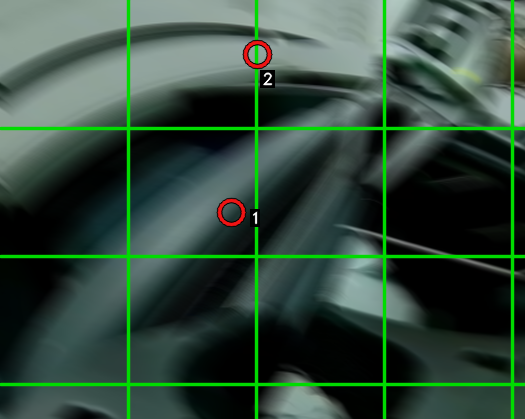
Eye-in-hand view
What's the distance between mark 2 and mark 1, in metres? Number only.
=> 1.229
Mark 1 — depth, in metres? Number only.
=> 0.123
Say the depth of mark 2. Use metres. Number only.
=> 0.920
